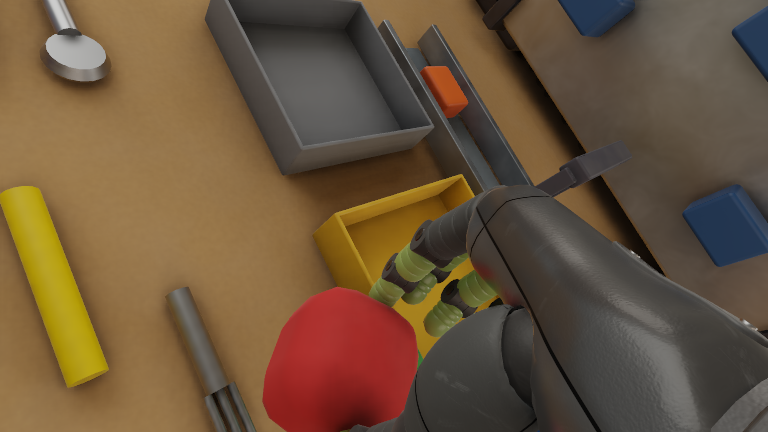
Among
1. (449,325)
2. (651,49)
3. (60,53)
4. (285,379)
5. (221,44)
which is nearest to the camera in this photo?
(285,379)

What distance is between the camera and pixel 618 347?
0.236ft

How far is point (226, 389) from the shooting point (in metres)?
0.283

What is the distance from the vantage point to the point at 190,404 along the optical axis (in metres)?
0.268

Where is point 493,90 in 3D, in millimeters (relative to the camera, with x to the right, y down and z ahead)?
(178, -204, 688)

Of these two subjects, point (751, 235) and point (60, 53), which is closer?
point (60, 53)

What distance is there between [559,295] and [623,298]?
0.012 metres

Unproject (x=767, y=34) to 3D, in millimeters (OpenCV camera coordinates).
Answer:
(400, -189, 441)

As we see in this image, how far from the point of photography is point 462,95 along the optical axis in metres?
0.547

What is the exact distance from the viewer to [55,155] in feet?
0.942

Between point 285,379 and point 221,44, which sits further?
point 221,44

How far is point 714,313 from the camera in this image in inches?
2.95

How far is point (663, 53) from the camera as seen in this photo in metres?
0.555

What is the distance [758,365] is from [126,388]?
0.294 m

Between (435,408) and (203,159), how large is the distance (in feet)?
1.010

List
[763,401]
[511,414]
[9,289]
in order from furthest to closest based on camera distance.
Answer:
[9,289], [511,414], [763,401]

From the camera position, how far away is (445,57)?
583 mm

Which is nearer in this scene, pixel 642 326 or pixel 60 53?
pixel 642 326

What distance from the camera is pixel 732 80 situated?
20.24 inches

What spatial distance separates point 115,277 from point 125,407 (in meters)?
0.081

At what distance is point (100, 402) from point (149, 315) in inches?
2.15

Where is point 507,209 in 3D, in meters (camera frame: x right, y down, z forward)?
(0.036, -0.002, 0.122)
